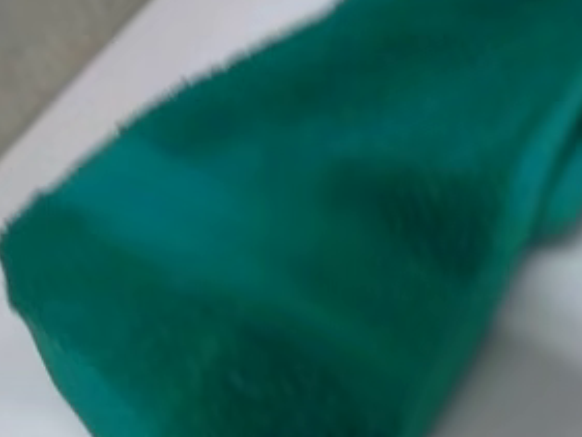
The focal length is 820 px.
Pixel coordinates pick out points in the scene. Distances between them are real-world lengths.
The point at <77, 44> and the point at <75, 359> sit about 39 cm from each other.
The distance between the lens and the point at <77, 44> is 63 cm.
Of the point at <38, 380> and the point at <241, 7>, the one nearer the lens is the point at <38, 380>.
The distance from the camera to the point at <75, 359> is 30 cm.
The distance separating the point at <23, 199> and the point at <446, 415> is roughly 37 cm.
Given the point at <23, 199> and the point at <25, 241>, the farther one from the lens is the point at <23, 199>.
